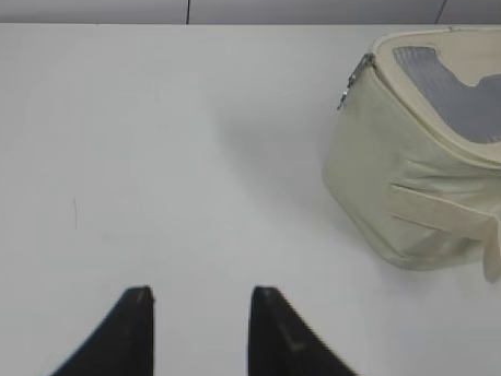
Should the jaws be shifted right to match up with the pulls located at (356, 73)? yes
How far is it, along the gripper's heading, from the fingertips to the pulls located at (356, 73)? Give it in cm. 33.2
